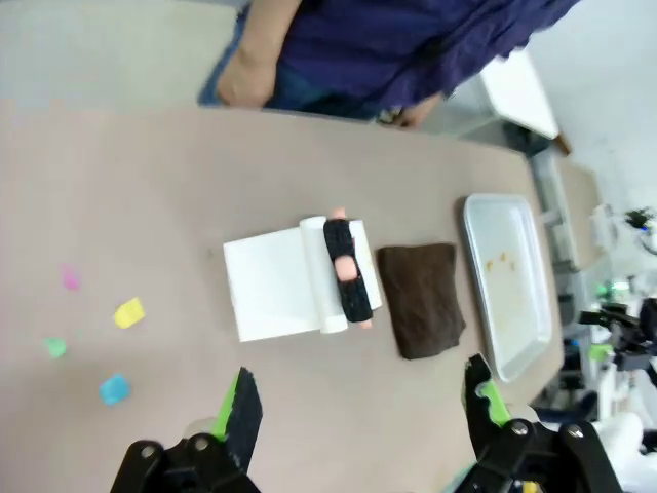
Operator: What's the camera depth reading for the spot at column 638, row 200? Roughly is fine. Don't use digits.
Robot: two hundred fifty-five centimetres
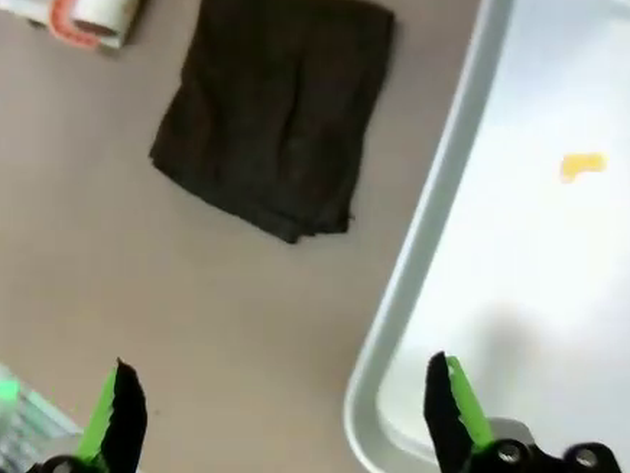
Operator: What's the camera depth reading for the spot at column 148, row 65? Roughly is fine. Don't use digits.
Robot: forty centimetres
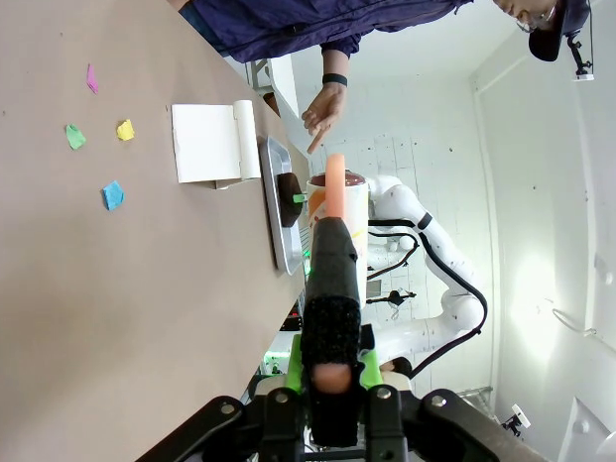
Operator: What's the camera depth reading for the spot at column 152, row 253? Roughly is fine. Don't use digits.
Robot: thirty-five centimetres
